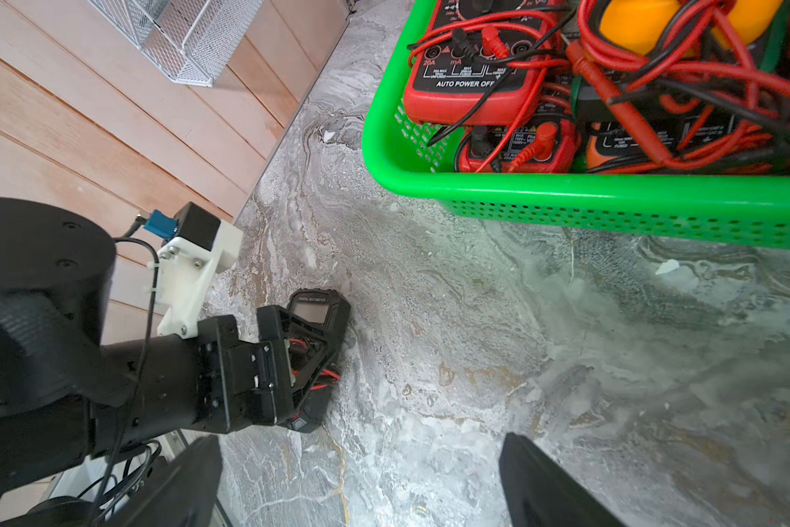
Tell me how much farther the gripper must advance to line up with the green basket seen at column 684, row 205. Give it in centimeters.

That'd be 6.5 centimeters.

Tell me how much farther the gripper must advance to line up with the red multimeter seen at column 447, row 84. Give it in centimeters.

That'd be 17.8 centimeters.

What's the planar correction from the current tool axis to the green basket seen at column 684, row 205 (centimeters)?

You'd move 13.1 centimeters to the right and 5.5 centimeters up.

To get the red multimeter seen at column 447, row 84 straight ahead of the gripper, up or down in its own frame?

Move the gripper up.

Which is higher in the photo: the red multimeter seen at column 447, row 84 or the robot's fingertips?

The red multimeter seen at column 447, row 84 is higher in the photo.

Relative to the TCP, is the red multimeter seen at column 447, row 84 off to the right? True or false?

true

